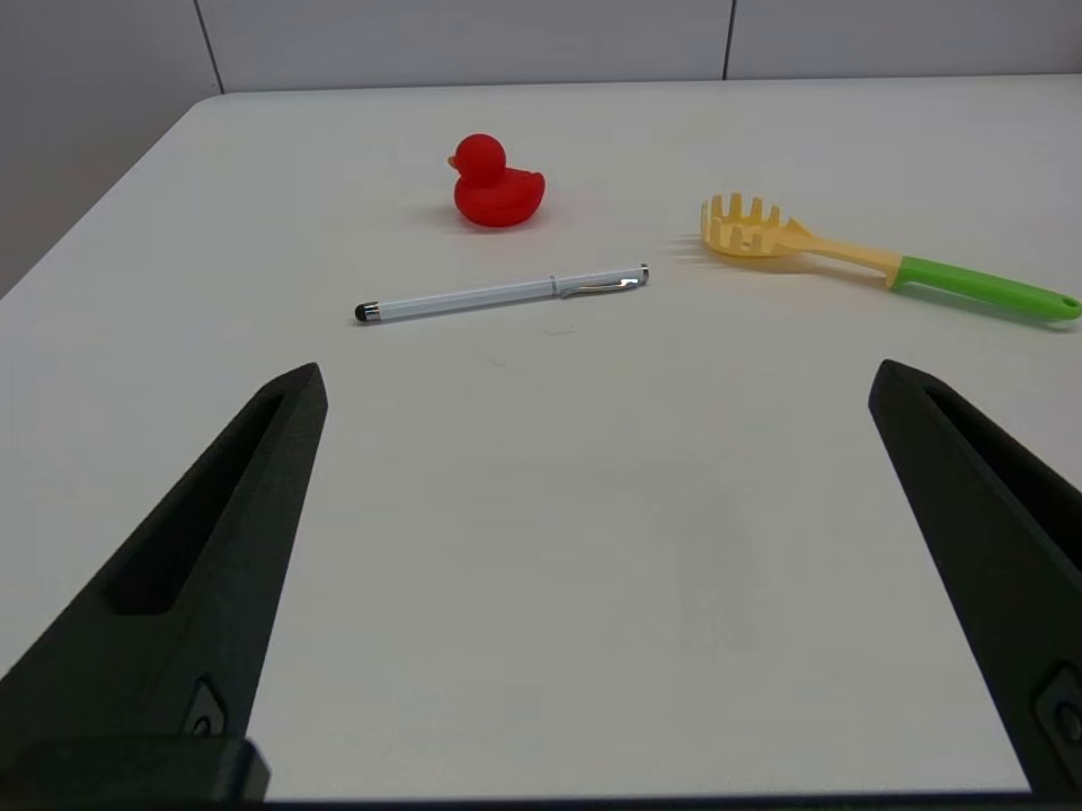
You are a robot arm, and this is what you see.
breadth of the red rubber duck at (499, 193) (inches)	1.3
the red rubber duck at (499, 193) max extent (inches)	2.0
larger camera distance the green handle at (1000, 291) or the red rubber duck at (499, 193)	red rubber duck
